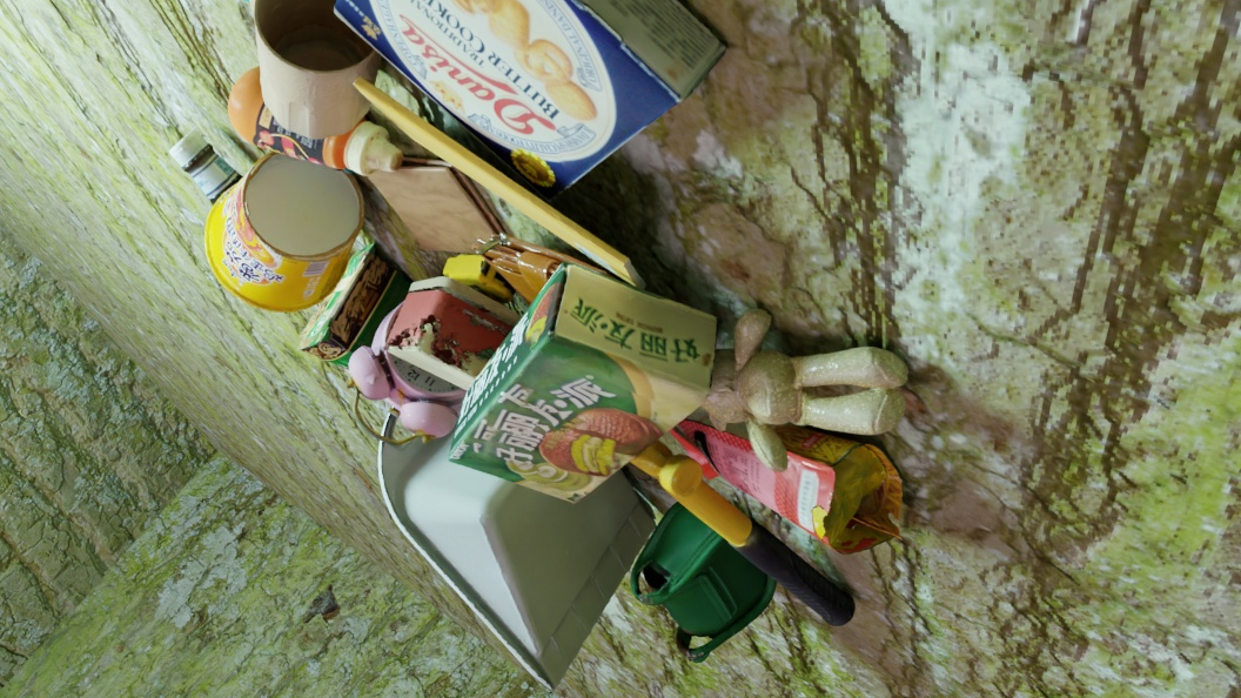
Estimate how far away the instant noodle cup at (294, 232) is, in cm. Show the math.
Edges: (204, 227), (362, 227)
Actual span ≈ 14.3 cm
Apparent span = 362 − 204 = 158 px
Focal length ≈ 1080 px
Depth = focal length × actual span / apparent span = 1080 × 14.3 / 158 = 97.7 cm
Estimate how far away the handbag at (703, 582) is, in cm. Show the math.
Edges: (651, 533), (755, 619)
Actual span ≈ 12.4 cm
Apparent span = √((755 − 651)² + (619 − 533)²) = 135 px
Depth = focal length × actual span / apparent span = 1080 × 12.4 / 135 = 99.2 cm
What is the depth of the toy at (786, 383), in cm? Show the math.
Edges: (714, 362), (900, 421)
Actual span ≈ 12.3 cm
Apparent span = √((900 − 714)² + (421 − 362)²) = 195 px
Depth = focal length × actual span / apparent span = 1080 × 12.3 / 195 = 68.1 cm
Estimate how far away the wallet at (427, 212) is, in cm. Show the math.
Edges: (404, 159), (474, 249)
Actual span ≈ 9.2 cm
Apparent span = √((474 − 404)² + (249 − 159)²) = 114 px
Depth = focal length × actual span / apparent span = 1080 × 9.2 / 114 = 87.2 cm
